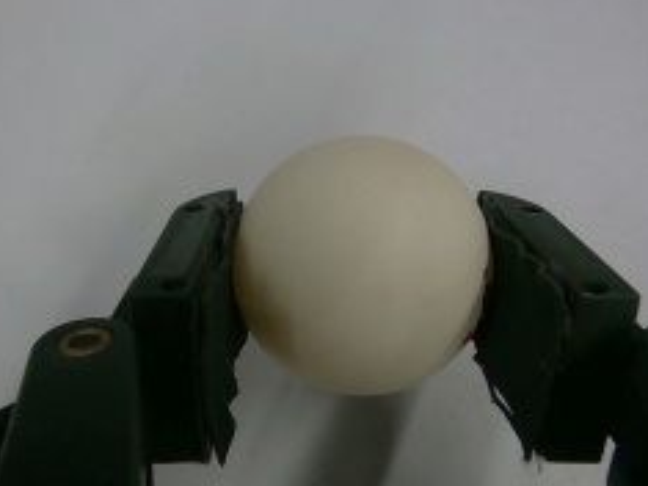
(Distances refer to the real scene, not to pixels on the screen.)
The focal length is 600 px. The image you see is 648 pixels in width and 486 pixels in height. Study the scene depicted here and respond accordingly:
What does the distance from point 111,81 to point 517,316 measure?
0.409 ft

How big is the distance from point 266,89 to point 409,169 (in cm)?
8.3

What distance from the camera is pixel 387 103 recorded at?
15.8cm

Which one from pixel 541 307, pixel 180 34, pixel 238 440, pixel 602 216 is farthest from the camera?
pixel 180 34

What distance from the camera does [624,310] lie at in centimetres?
7.3

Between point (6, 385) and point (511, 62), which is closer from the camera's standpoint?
point (6, 385)

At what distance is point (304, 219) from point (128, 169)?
3.19 inches

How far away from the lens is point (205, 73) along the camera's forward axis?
0.161 metres

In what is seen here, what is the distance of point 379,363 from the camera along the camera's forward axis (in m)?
0.085

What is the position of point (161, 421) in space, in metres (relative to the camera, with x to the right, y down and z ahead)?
(-0.022, 0.023, 0.079)

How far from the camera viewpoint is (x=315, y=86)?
0.159 metres

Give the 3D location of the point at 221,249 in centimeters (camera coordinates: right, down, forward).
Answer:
(-1.6, 0.1, 9.0)

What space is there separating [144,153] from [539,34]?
11.3 cm

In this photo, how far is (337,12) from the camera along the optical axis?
0.169m

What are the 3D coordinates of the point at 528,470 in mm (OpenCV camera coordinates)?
(41, 46, 124)

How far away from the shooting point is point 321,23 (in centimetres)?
16.8

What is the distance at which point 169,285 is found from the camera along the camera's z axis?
0.077 m

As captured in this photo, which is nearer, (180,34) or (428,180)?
(428,180)

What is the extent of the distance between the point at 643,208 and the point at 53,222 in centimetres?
14.3

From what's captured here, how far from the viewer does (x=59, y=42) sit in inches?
6.46

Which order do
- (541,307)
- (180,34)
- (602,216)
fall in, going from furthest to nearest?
(180,34) → (602,216) → (541,307)

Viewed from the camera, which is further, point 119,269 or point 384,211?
point 119,269

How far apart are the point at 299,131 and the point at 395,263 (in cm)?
8.1
